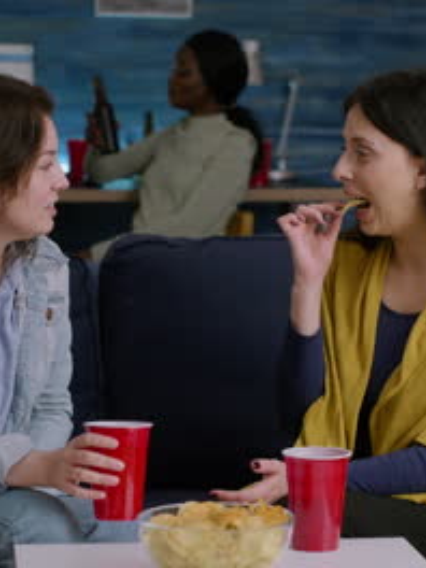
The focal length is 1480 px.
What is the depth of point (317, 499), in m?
1.55
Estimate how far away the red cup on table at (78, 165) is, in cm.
527.7
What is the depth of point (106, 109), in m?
5.16
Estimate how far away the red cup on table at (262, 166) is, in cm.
521.1
